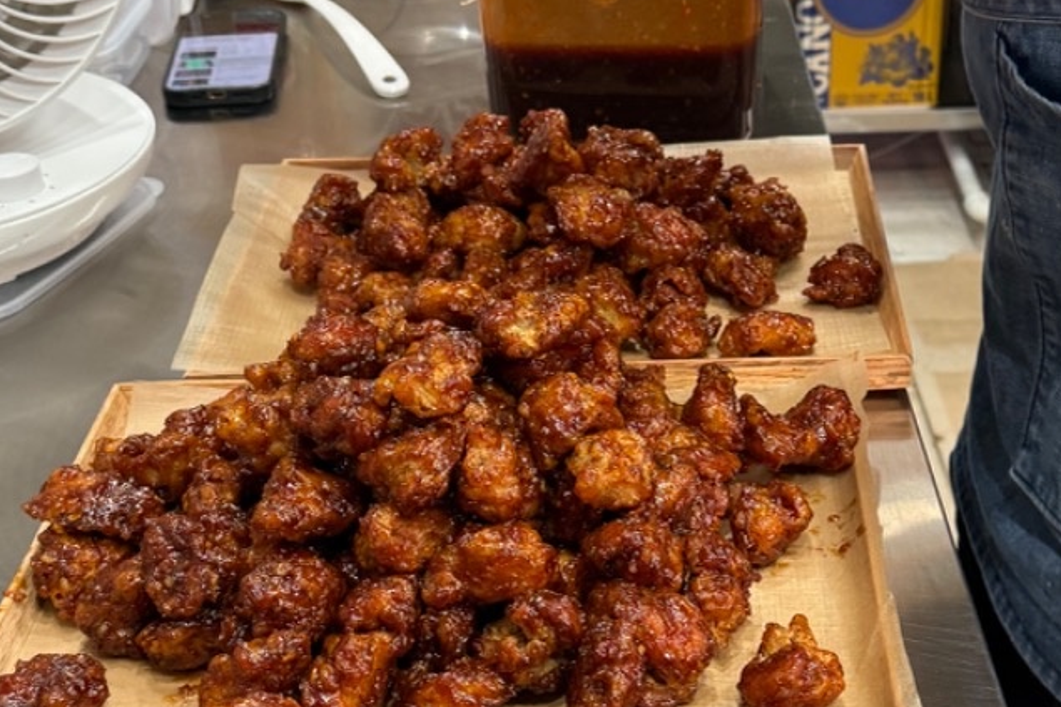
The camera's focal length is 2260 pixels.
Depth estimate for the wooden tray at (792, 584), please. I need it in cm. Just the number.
94.8
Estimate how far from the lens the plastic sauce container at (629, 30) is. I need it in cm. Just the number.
126.5
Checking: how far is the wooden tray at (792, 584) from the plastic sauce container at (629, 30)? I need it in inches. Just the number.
16.7
